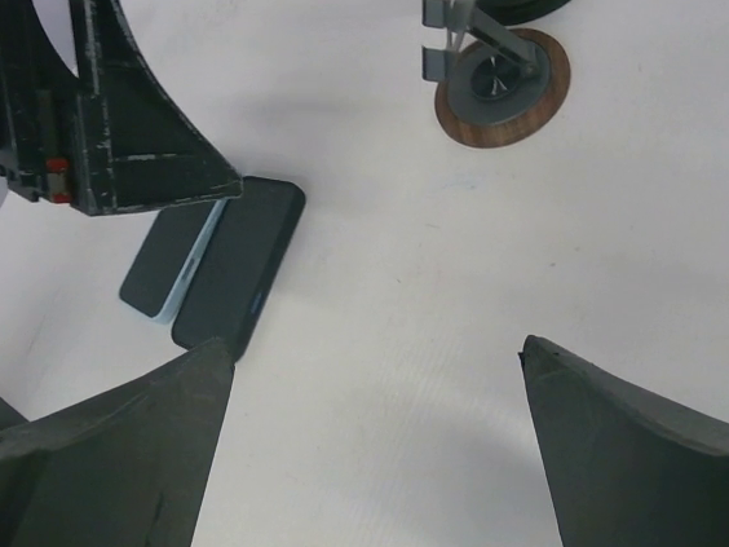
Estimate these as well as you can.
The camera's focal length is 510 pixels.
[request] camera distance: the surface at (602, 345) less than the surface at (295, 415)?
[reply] Yes
